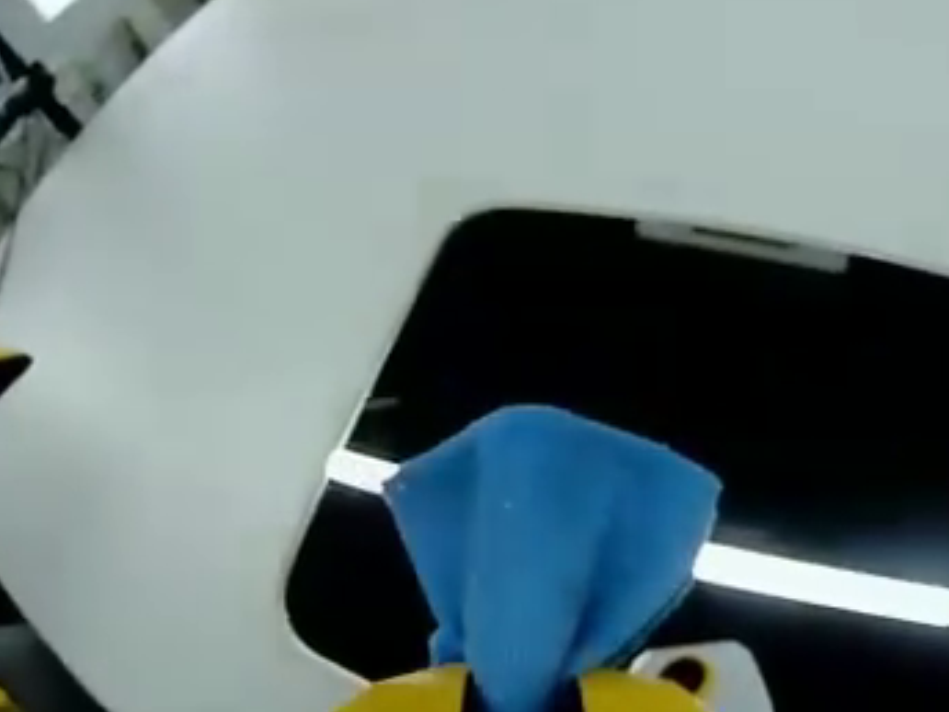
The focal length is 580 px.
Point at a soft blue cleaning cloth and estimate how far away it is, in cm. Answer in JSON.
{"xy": [555, 528], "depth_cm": 10.9}
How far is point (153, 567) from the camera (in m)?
0.187
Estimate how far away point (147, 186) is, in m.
0.344
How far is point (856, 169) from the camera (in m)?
0.170
